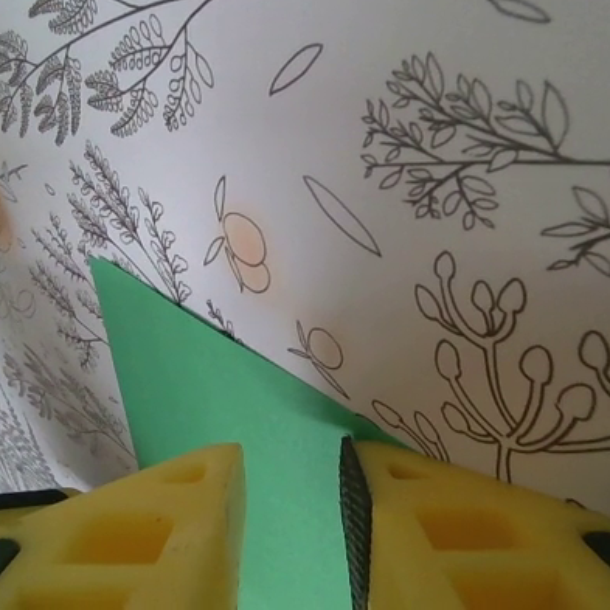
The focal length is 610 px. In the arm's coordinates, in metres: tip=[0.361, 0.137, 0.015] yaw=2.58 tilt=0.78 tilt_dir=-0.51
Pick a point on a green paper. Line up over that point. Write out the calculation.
Green paper: pixel (196, 388)
Spot straight below the gripper: (328, 443)
Gap right in the image ≈ -0.035 m
Gap up in the image ≈ -0.009 m, ignoring height (the point only appears above the landing spot because of the viewpoint)
Image right, in the arm's axes = (cos(yaw), sin(yaw)) = (cos(2.58), sin(2.58)) = (-0.846, 0.533)
Image up, in the arm's axes = (-sin(yaw), cos(yaw)) = (-0.533, -0.846)
Move = gap right × image right + gap up × image up = -0.035 × (-0.846, 0.533) + (-0.009) × (-0.533, -0.846) = (0.034, -0.011) m
New position = tip + move = (0.361, 0.137) + (0.034, -0.011) = (0.395, 0.126) m
Distance to move = √(0.034² + (-0.011)²) = 0.036 m
Already lined up (within 0.02 m)? 0.036 ≥ 0.02, so no
